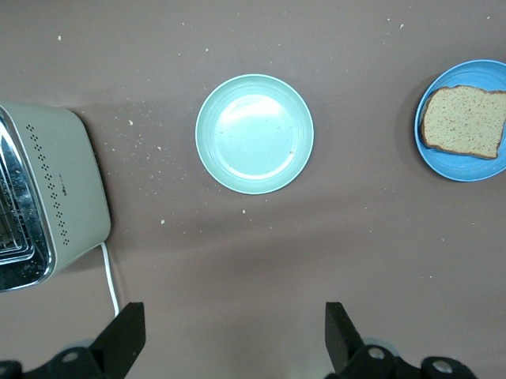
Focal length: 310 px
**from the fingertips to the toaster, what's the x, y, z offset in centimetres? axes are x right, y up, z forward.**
[-25.6, 2.7, 24.1]

